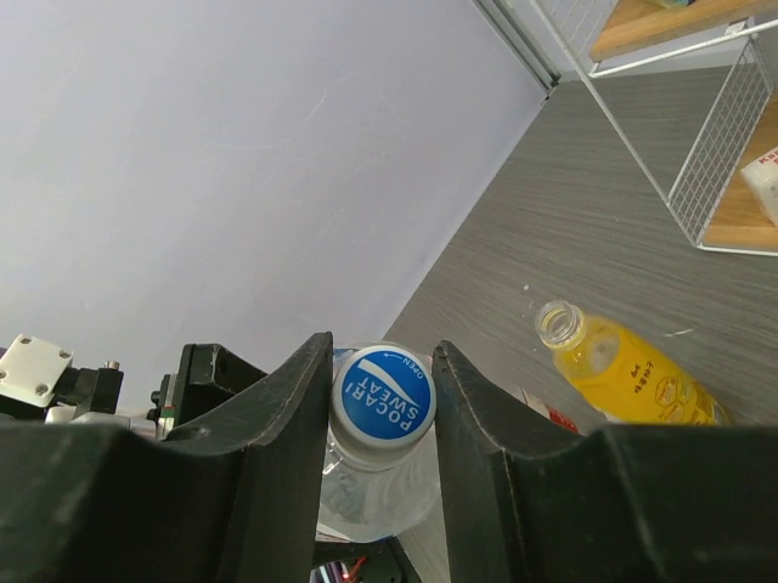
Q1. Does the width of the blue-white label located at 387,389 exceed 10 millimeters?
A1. Yes.

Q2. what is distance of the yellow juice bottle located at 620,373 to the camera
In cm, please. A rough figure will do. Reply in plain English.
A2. Along the camera's viewing axis, the yellow juice bottle located at 620,373 is 30 centimeters out.

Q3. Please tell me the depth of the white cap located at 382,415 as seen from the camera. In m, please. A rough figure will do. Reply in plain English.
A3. From the lens, the white cap located at 382,415 is about 0.13 meters away.

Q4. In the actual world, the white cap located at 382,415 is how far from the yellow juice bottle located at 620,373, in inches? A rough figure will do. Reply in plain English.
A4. The segment joining the white cap located at 382,415 and the yellow juice bottle located at 620,373 has a length of 9 inches.

